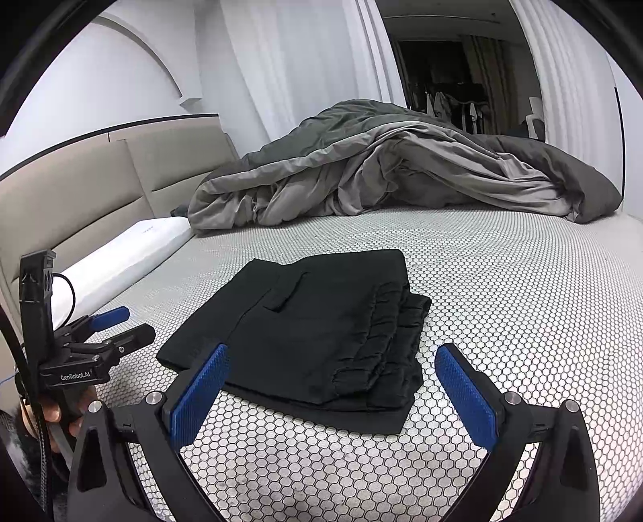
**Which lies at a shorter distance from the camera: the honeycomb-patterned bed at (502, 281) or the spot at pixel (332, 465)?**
spot at pixel (332, 465)

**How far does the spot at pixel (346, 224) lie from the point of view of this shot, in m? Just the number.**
0.626

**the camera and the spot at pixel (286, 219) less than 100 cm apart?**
Yes

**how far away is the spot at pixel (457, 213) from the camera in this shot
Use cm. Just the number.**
54.3

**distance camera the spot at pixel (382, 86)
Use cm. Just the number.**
121.0

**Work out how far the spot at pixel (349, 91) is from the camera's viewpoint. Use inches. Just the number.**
51.4

